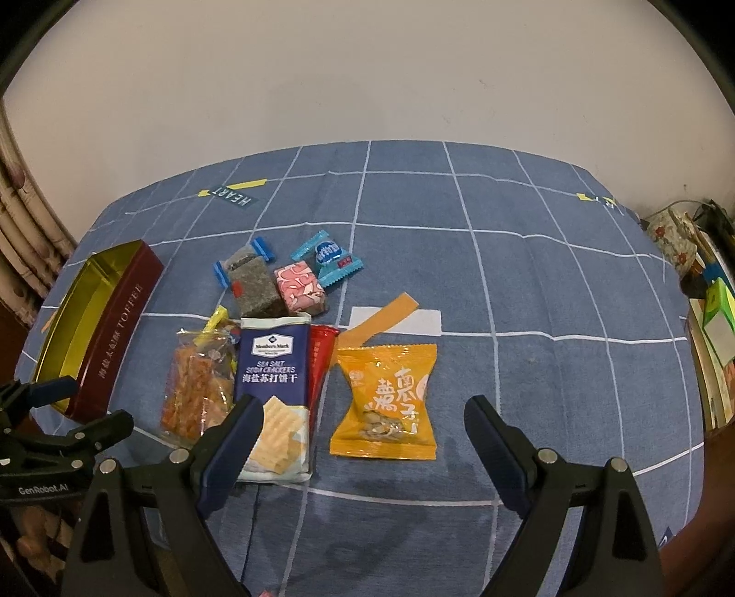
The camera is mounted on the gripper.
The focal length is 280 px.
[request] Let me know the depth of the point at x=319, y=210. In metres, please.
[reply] 0.317m.
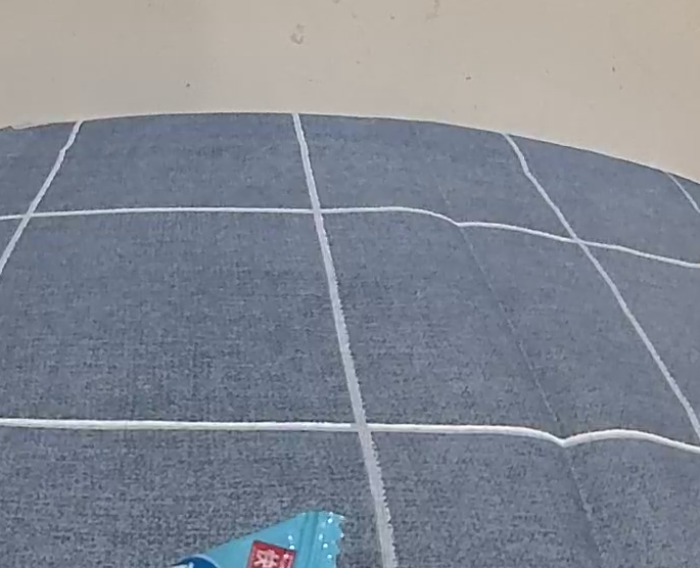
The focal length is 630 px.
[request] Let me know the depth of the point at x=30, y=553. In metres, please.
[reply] 0.120m.
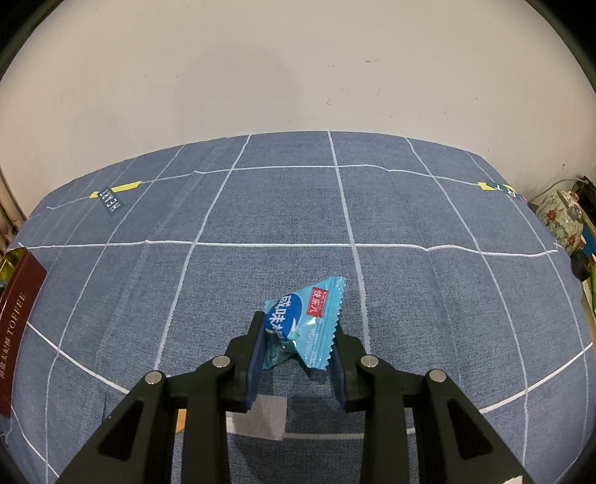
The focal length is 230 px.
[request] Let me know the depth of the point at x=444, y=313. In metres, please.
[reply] 0.123m.
